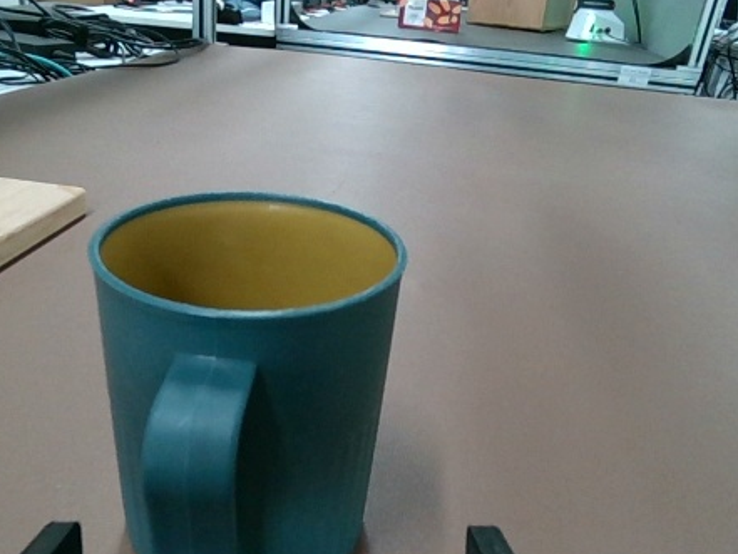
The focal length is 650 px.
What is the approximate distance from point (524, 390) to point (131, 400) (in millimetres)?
188

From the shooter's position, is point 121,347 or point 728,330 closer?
point 121,347

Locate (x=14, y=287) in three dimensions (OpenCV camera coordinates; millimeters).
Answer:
(-186, 5, 326)

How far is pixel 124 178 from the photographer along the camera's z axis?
508mm

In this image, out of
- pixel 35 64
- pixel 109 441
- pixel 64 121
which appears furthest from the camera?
pixel 35 64

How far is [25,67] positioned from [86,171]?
50.7 centimetres

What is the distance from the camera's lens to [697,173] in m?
0.72

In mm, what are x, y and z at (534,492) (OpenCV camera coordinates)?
(58, 76, 232)

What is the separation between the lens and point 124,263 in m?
0.17

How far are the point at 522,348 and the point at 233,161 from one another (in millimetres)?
351

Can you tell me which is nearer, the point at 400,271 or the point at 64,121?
the point at 400,271

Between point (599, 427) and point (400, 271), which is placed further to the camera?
point (599, 427)

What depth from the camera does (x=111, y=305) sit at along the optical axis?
5.64 inches

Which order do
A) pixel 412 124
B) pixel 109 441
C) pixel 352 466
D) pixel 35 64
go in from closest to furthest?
pixel 352 466
pixel 109 441
pixel 412 124
pixel 35 64

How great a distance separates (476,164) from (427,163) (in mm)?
51

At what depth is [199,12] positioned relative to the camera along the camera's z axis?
4.424 ft

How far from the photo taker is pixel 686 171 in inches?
28.62

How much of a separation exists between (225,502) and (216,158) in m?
0.50

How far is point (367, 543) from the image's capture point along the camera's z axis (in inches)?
7.93

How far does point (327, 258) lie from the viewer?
197 millimetres

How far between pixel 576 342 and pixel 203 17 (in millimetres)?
1253

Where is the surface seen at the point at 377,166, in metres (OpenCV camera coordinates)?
(0.007, -0.104, 0.618)

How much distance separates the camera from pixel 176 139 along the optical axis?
63.7 cm
